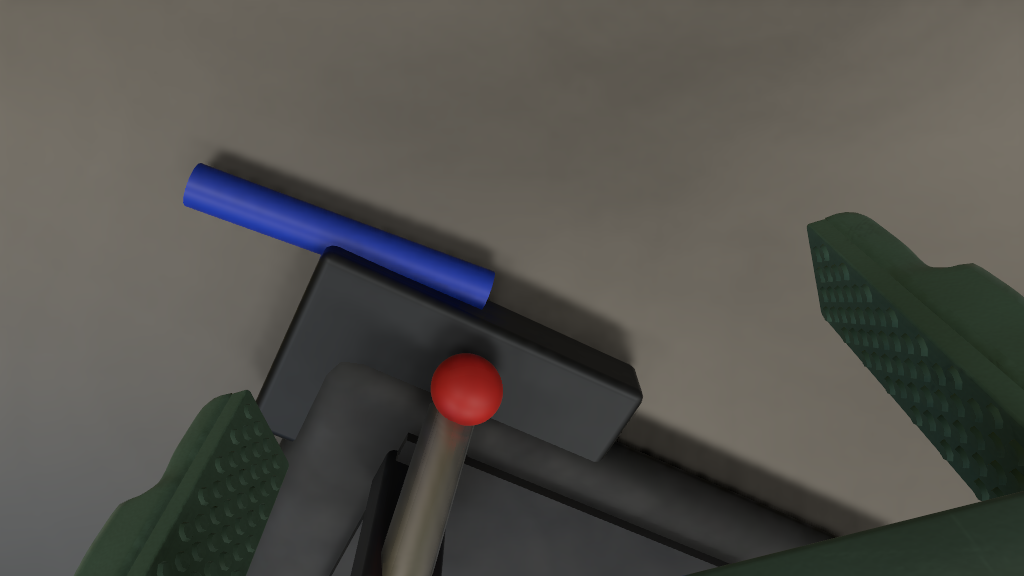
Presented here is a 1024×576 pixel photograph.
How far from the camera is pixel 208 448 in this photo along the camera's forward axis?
0.448 ft

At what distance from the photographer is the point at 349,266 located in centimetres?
26.6

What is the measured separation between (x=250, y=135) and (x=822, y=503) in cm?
28.2

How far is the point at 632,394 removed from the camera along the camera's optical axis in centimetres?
29.0

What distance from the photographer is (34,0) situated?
0.252m

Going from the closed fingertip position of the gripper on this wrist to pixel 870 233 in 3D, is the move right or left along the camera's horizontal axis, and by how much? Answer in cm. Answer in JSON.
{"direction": "right", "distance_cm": 5.6}

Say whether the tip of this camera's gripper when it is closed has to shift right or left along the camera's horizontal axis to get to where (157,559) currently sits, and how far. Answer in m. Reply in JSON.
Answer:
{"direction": "left", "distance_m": 0.055}

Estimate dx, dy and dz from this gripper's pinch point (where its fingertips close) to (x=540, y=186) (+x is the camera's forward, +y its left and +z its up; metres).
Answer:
(0.129, -0.007, 0.049)

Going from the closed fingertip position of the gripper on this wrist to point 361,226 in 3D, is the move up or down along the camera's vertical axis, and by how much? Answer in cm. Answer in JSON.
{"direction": "up", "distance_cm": 3.4}

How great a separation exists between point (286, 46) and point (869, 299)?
0.684 feet

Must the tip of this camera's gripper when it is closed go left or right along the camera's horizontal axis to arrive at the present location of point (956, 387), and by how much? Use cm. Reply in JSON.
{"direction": "right", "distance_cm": 5.1}

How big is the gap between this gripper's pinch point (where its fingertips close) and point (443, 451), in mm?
119

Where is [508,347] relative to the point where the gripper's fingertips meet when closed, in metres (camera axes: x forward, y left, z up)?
(0.127, 0.005, -0.009)

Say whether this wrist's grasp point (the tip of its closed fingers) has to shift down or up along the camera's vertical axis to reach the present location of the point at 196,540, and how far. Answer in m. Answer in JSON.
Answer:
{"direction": "down", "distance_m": 0.027}

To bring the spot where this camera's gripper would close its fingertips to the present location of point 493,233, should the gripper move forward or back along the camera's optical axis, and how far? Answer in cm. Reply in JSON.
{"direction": "forward", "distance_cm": 13.6}

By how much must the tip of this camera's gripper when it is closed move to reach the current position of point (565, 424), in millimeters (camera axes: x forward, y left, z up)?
(141, -17, -39)

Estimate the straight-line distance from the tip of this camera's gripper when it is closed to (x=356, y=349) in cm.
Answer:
14.0

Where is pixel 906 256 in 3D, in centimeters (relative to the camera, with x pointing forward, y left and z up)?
(12.1, -6.1, 0.5)

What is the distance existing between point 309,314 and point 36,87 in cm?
11.9

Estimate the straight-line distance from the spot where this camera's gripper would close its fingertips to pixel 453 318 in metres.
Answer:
0.125
